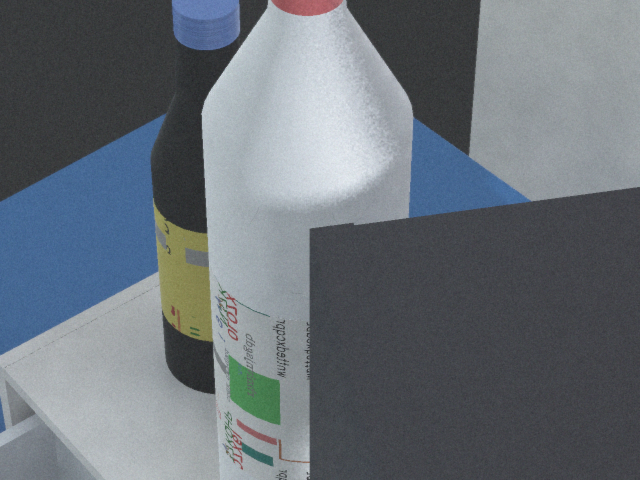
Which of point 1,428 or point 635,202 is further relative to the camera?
point 1,428

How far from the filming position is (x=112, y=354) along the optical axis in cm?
101.7

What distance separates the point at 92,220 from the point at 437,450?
89.9cm

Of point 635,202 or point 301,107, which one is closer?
point 635,202

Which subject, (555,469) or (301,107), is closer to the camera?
(555,469)

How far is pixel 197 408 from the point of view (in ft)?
3.248

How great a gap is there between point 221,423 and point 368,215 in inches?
6.59

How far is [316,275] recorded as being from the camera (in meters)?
0.510

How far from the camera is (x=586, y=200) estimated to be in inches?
20.48

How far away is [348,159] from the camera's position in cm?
76.8

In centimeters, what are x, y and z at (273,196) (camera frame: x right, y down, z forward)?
(-1.9, -1.8, 77.4)

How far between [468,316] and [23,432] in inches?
22.84

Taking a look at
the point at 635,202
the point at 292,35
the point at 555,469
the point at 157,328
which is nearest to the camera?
the point at 555,469

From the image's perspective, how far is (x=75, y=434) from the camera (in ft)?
3.206

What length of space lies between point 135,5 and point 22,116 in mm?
314

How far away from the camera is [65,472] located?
1.058 m

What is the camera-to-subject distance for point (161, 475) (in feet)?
3.143

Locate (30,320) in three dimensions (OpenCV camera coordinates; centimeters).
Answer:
(-19.0, 5.3, 126.4)

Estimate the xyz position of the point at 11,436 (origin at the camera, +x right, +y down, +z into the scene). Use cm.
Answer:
(-16.5, 10.5, 102.6)

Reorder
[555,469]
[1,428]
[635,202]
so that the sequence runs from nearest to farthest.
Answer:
[555,469] → [635,202] → [1,428]

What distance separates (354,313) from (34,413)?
587 millimetres

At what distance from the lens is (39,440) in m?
1.039

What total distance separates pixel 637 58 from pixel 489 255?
3.423ft
